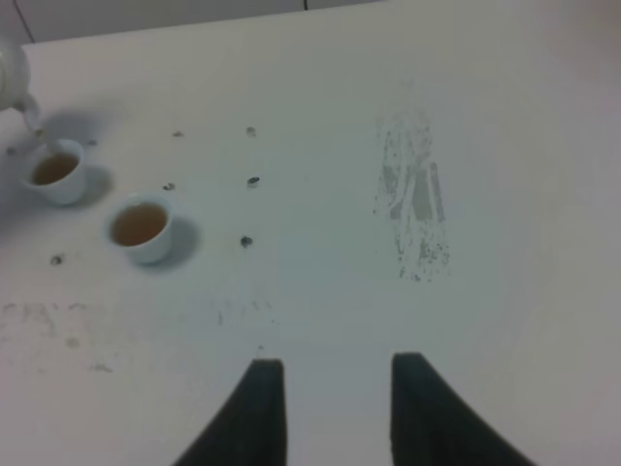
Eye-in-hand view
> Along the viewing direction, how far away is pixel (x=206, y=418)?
approximately 0.386 meters
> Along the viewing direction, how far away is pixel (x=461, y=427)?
approximately 0.087 meters
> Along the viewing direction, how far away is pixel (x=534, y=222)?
approximately 0.453 meters
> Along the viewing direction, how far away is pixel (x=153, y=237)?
approximately 0.460 meters
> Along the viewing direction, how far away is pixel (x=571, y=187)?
approximately 0.470 meters
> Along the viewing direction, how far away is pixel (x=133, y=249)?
approximately 0.438 meters
